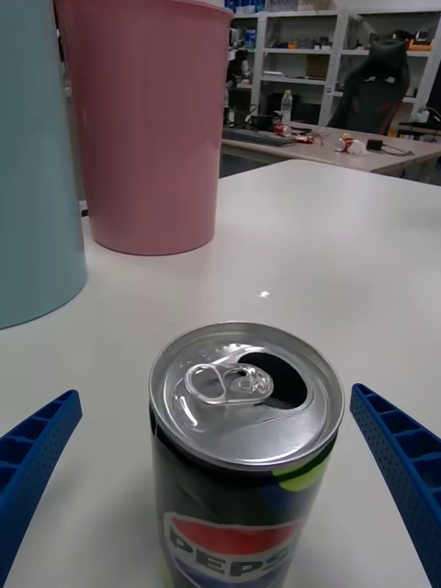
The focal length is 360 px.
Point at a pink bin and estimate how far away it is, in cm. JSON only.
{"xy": [147, 98], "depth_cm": 30.5}
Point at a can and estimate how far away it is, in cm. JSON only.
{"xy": [241, 444], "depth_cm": 8.2}
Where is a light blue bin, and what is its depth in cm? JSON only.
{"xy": [41, 250], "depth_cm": 26.5}
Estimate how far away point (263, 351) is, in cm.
11.0
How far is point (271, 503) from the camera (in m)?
0.084
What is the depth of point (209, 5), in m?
0.291
